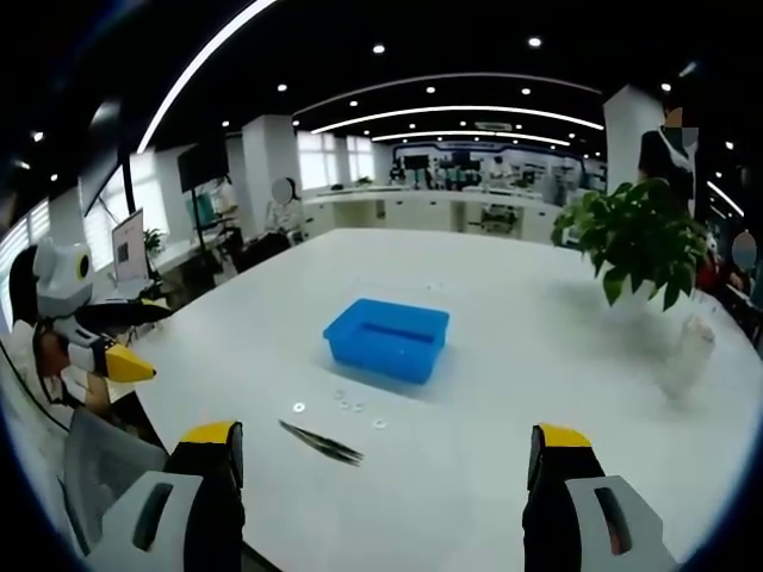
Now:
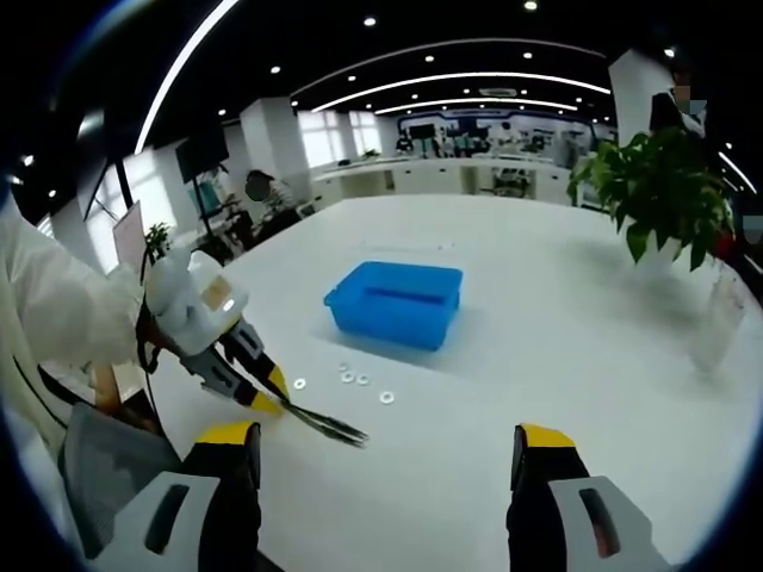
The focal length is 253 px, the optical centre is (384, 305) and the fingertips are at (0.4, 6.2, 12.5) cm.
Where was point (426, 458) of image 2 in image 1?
[414, 475]
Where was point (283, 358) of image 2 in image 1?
[281, 382]
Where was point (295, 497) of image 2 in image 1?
[295, 507]
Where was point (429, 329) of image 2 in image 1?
[418, 364]
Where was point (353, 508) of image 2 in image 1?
[350, 517]
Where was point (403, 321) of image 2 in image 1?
[396, 357]
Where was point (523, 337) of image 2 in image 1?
[503, 373]
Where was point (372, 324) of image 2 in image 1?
[366, 357]
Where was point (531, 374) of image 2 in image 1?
[509, 405]
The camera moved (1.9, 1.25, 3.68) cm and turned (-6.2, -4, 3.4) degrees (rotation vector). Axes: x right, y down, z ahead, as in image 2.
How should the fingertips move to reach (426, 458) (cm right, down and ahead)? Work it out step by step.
Same point in image 1: (414, 475)
Lens distortion: too large to triangulate
Estimated depth ≈ 19.4 cm
Right of the camera ≈ 3.7 cm
Down from the camera ≈ 13.7 cm
Offset = (right, down, depth) - fingertips = (3.7, 13.7, 19.4) - (0.4, 6.2, 12.5) = (3.3, 7.5, 6.9) cm
Between the fingers? no
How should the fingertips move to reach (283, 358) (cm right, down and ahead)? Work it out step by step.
Same point in image 1: (281, 382)
Lens distortion: too large to triangulate
Estimated depth ≈ 33.1 cm
Right of the camera ≈ -14.3 cm
Down from the camera ≈ 7.5 cm
Offset = (right, down, depth) - fingertips = (-14.3, 7.5, 33.1) - (0.4, 6.2, 12.5) = (-14.7, 1.3, 20.6) cm
Between the fingers? no
